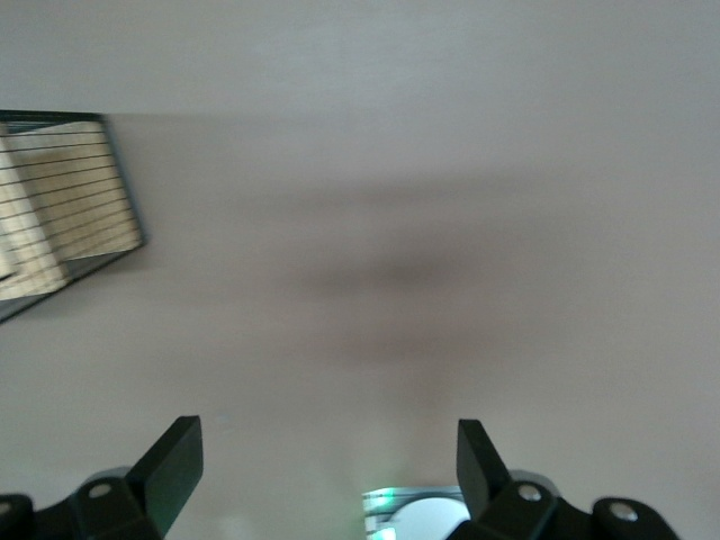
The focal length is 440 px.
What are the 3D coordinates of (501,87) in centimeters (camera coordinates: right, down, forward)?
(15.1, -20.2, 47.4)

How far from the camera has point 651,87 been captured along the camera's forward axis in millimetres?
469

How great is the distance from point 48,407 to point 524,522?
0.764m

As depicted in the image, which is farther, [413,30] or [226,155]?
[226,155]

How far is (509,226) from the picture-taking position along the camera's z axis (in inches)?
20.76

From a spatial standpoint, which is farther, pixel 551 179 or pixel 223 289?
pixel 223 289

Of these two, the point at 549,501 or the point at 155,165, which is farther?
the point at 155,165

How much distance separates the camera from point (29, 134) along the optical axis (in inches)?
15.72

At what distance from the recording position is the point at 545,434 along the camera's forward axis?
0.633 meters

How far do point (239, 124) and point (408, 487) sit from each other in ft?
1.900

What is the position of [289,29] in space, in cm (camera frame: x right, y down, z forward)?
(-7.8, -25.8, 46.2)

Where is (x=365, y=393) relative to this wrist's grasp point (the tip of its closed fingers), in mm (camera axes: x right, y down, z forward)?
(14, 113, 454)

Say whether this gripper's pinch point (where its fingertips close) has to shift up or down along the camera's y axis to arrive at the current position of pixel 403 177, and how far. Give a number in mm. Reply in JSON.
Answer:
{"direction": "up", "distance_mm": 171}

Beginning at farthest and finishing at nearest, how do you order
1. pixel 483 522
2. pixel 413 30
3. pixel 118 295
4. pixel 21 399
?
1. pixel 21 399
2. pixel 118 295
3. pixel 413 30
4. pixel 483 522

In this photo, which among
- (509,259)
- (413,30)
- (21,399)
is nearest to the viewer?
(413,30)

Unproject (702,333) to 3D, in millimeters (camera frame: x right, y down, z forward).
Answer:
(448, 82, 568)

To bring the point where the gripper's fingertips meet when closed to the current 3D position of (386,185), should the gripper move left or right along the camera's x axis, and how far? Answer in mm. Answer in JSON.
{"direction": "right", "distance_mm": 39}

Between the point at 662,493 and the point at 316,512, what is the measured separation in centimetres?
53.9

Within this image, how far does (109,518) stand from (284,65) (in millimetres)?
471

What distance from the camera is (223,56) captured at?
0.473 m

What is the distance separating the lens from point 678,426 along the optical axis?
24.46 inches

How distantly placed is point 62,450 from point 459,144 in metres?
0.741

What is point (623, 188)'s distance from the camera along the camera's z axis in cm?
50.7

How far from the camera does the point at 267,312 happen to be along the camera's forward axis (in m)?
0.579

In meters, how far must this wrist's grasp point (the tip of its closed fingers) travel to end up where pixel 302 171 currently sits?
0.397

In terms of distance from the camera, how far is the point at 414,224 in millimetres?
530

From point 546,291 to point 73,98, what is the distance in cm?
61.1
